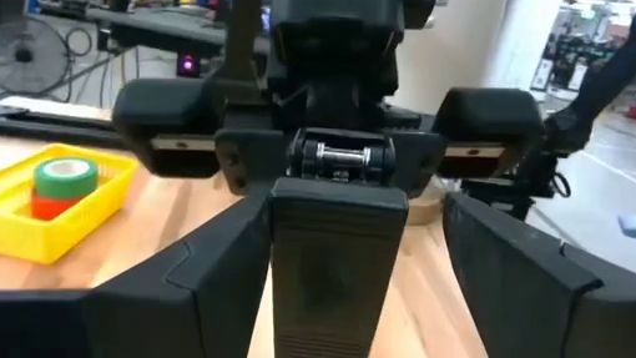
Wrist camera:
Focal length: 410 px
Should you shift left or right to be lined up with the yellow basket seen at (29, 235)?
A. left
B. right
A

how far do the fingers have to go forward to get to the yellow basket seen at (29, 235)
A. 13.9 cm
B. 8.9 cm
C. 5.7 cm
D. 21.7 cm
D

